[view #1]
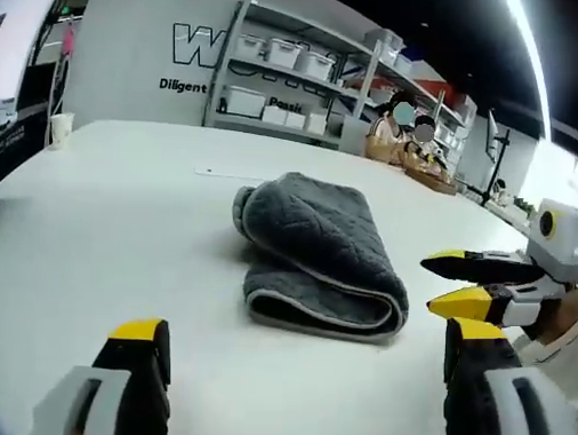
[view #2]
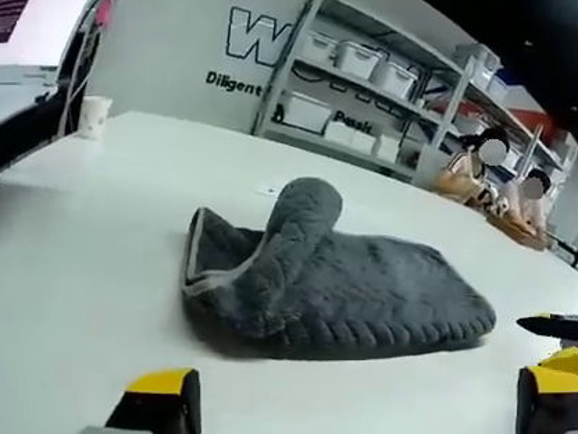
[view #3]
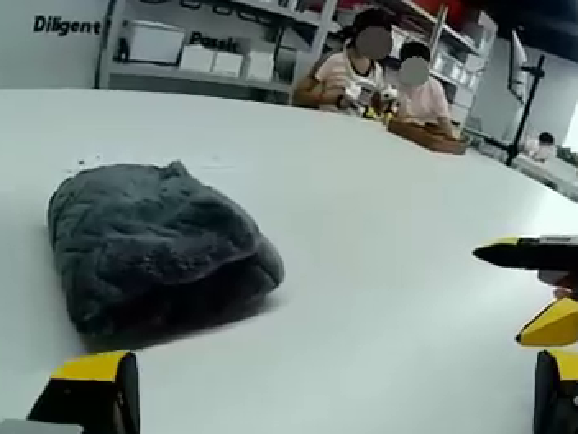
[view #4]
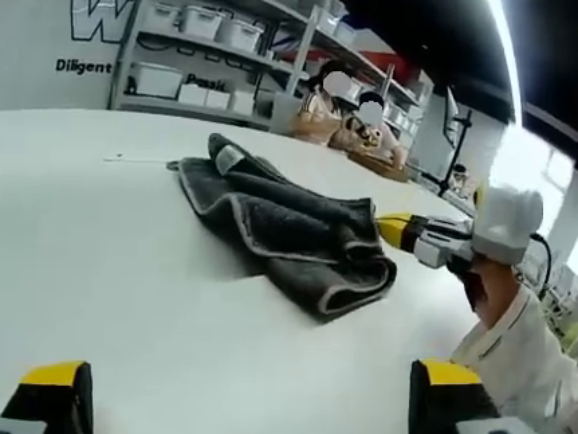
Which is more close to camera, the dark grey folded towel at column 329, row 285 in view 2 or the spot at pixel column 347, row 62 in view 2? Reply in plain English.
Between the spot at pixel column 347, row 62 in view 2 and the dark grey folded towel at column 329, row 285 in view 2, the nearer to the camera turns out to be the dark grey folded towel at column 329, row 285 in view 2.
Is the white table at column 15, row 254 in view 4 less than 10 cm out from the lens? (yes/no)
no
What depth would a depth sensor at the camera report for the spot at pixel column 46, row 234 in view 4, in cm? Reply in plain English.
As far as I can tell, the spot at pixel column 46, row 234 in view 4 is 19.4 cm from the camera.
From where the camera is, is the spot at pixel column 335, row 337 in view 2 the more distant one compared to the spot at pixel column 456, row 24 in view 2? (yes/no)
no
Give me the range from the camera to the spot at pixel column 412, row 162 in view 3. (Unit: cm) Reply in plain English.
Relative to the camera, the spot at pixel column 412, row 162 in view 3 sits at a depth of 97.1 cm.
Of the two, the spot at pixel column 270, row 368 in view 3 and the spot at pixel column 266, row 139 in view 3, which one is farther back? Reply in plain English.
Of the spot at pixel column 270, row 368 in view 3 and the spot at pixel column 266, row 139 in view 3, the camera is farther from the spot at pixel column 266, row 139 in view 3.
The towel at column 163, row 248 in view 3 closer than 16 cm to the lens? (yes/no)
no
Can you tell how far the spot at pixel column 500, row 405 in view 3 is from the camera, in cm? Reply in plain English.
The spot at pixel column 500, row 405 in view 3 lies at roughly 21.6 cm from the camera.
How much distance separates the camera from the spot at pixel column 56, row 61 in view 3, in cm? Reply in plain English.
Looking through the camera, the spot at pixel column 56, row 61 in view 3 is about 192.0 cm away.
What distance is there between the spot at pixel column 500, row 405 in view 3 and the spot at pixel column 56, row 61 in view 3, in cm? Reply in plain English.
In the real scene, the spot at pixel column 500, row 405 in view 3 and the spot at pixel column 56, row 61 in view 3 are separated by 282.4 cm, point to point.
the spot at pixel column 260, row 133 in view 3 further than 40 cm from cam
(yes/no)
yes
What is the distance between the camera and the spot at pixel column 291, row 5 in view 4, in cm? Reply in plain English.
In camera coordinates, the spot at pixel column 291, row 5 in view 4 has a depth of 266.0 cm.
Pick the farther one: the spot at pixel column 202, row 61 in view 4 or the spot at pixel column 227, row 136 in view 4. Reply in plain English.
Out of the spot at pixel column 202, row 61 in view 4 and the spot at pixel column 227, row 136 in view 4, the one further from the camera is the spot at pixel column 202, row 61 in view 4.
